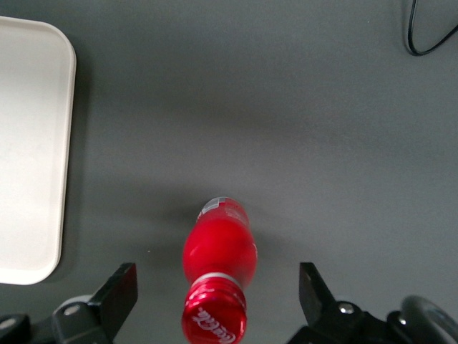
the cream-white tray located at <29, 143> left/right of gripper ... Left.
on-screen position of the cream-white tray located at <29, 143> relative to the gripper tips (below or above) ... Above.
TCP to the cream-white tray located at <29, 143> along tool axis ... 13.1 cm.
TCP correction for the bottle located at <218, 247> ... 0.2 cm right and 0.9 cm up.
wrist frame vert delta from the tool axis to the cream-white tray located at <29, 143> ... 6.6 cm up.
